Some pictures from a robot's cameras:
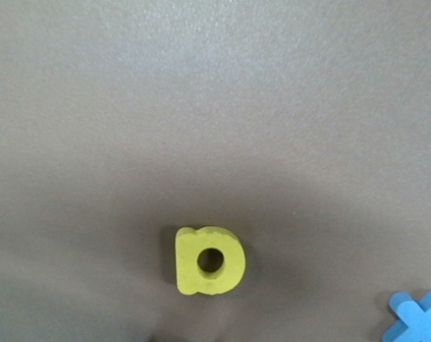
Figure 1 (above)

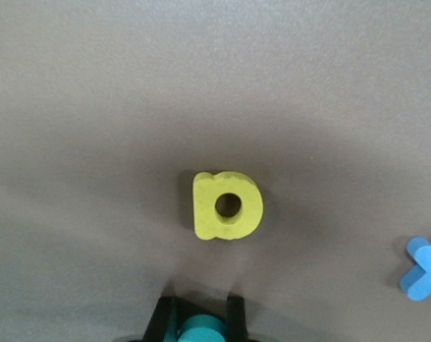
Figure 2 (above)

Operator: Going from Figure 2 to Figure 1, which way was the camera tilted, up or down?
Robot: up
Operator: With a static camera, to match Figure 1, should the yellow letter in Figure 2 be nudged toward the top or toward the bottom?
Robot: toward the bottom
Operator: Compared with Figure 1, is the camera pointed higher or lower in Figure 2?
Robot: lower
